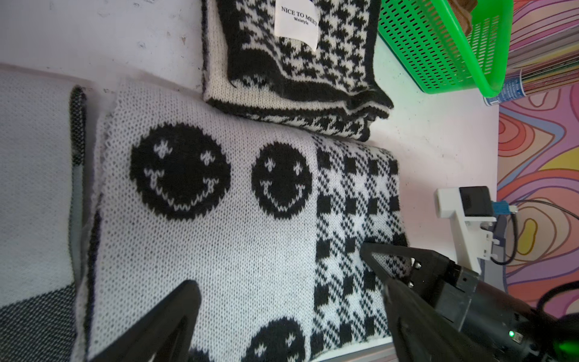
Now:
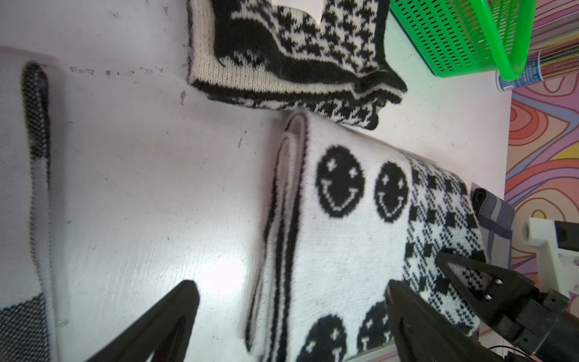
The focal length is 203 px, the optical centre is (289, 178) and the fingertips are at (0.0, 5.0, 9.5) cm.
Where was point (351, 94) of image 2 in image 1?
[343, 111]
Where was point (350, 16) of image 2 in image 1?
[342, 43]
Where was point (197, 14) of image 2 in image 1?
[212, 45]
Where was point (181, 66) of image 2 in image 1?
[196, 86]
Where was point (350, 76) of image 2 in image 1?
[342, 95]
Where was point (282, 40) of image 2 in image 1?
[283, 65]
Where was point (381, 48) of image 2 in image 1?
[370, 70]
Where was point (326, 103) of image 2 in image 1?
[322, 118]
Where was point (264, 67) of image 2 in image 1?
[268, 87]
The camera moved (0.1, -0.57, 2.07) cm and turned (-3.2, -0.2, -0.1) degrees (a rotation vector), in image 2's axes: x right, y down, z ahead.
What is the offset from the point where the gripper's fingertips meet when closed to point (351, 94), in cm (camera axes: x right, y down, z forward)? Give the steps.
Match in image 1: (343, 111)
Lens distortion: small
Without the rotation = (343, 111) rotated by (3.2, 0.2, 0.1) degrees = (345, 98)
Disparity in x = 345 - 351 = -6 px, too small to triangulate
Estimated depth: about 17.9 cm
Right of the camera: about 5.5 cm
Down from the camera: about -6.9 cm
Offset = (right, down, depth) - fingertips = (5.5, -6.9, 17.9) - (0.0, 5.0, 9.5) = (5.5, -11.9, 8.4) cm
Would the fingertips close on that exact spot? no
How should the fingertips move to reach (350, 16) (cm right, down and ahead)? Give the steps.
Match in image 1: (342, 43)
Lens distortion: small
Without the rotation = (342, 43) rotated by (3.2, 0.2, 0.1) degrees = (345, 26)
Disparity in y = 26 - 16 = 10 px
Pixels from centre = 26 - 178 = -152 px
Depth = (focal length * move down - pixels from centre * move ahead) / disparity = (203 * (-0.57) - (-152) * 2.07) / 10 = (-115.71 - (-314.64)) / 10 = 198.93 / 10 = 19.9 cm
Right of the camera: about 6.0 cm
Down from the camera: about -14.9 cm
Offset = (right, down, depth) - fingertips = (6.0, -14.9, 19.9) - (0.0, 5.0, 9.5) = (6.0, -19.9, 10.4) cm
Would the fingertips close on that exact spot? no
